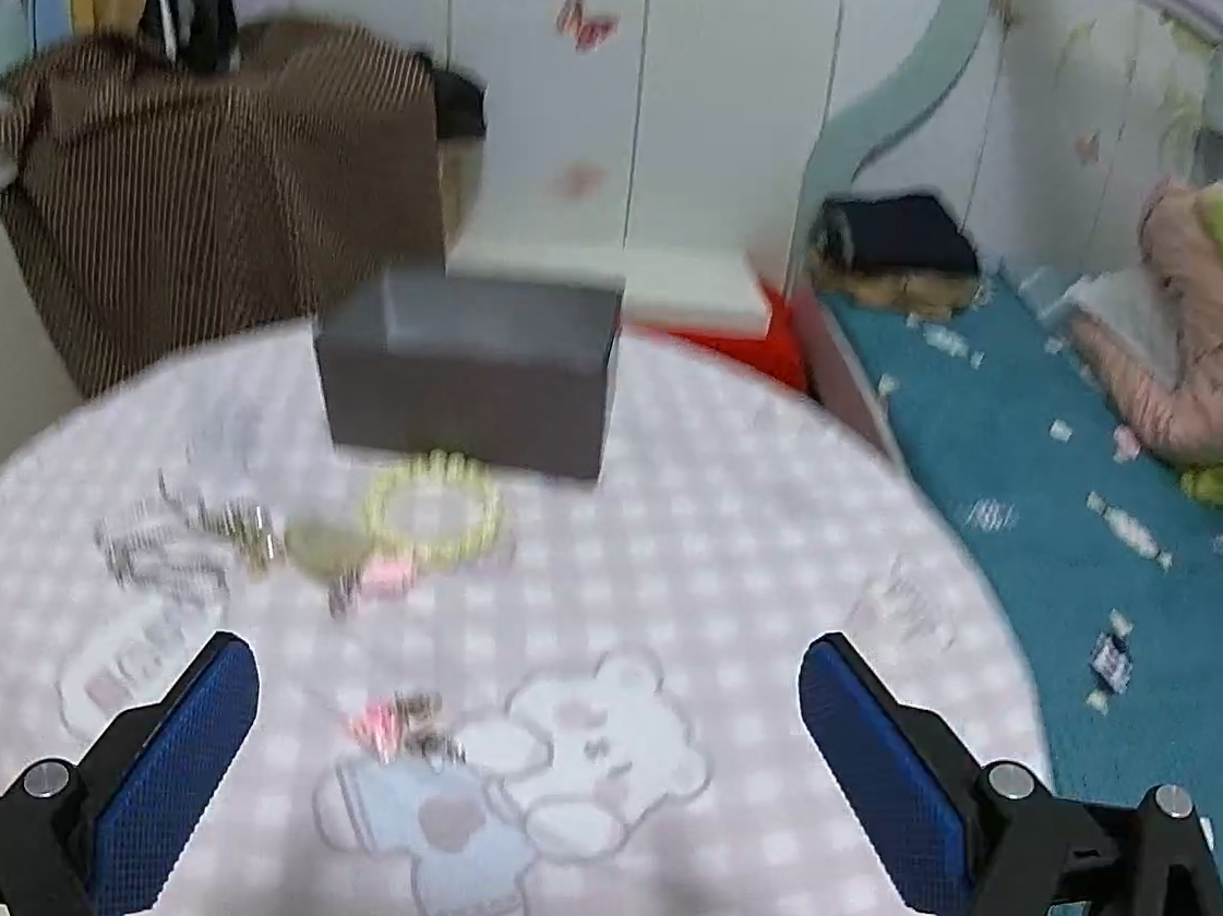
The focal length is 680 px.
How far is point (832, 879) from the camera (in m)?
0.173
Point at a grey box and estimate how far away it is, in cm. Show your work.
Position in the image: (469, 374)
Edges: (313, 345), (611, 387)
Span in the image = sqrt((611 - 313)^2 + (387 - 345)^2) = 301 px
Physical span: about 14.4 cm
Depth = focal length * physical span / span in the image = 680 * 14.4 / 301 = 32.5 cm
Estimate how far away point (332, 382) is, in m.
0.326
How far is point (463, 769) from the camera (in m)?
0.214
